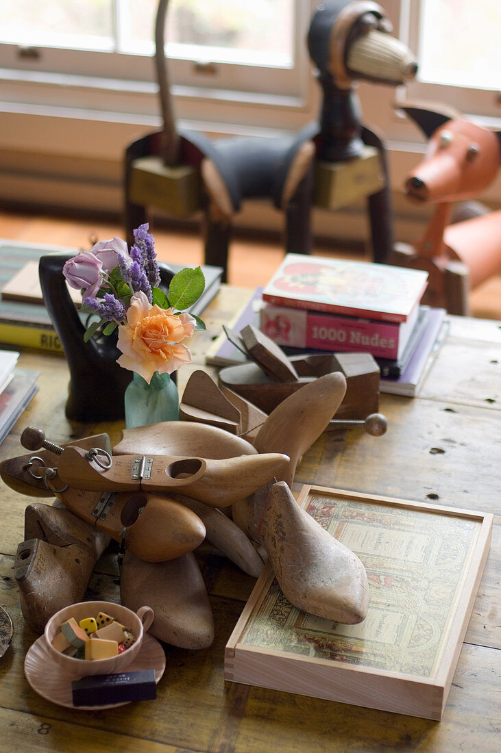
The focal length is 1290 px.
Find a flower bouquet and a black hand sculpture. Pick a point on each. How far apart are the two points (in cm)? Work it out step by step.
Flower bouquet: pixel (139, 317), depth ≈ 133.0 cm
Black hand sculpture: pixel (88, 356), depth ≈ 153.8 cm
Offset in the image plane ≈ 8.7 cm
Depth offset = 153.8 - 133.0 = 20.8 cm
Distance = √(offset in the image plane² + depth offset²) = √(8.7² + 20.8²) = 22.5 cm
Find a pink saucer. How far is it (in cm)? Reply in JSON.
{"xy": [62, 680], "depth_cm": 117.9}
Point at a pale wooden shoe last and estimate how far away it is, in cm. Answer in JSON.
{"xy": [175, 474], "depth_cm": 128.6}
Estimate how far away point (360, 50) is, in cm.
211.2
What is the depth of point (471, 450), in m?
1.535
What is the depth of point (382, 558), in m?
1.293
